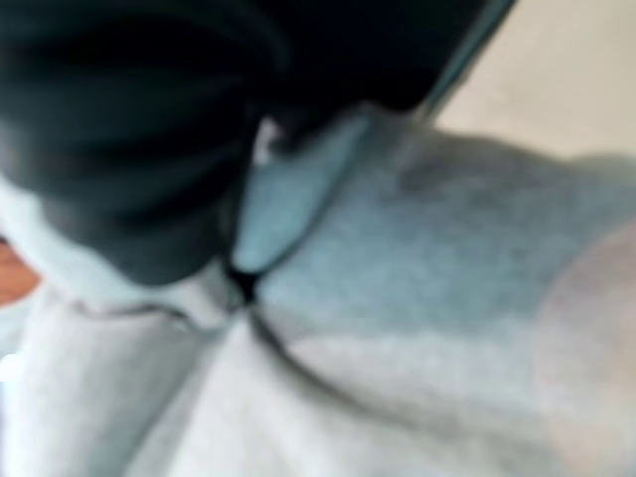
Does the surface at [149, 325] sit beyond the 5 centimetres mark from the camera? Yes
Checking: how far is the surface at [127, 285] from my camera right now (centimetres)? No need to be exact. Depth: 8 centimetres.
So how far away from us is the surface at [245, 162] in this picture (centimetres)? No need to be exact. It's roughly 7 centimetres from the lens.
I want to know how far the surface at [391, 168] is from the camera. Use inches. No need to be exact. 3 inches, roughly.
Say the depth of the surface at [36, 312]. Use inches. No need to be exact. I'd say 4 inches.
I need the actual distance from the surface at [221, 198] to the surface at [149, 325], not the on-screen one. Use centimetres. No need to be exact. Somewhere around 4 centimetres.
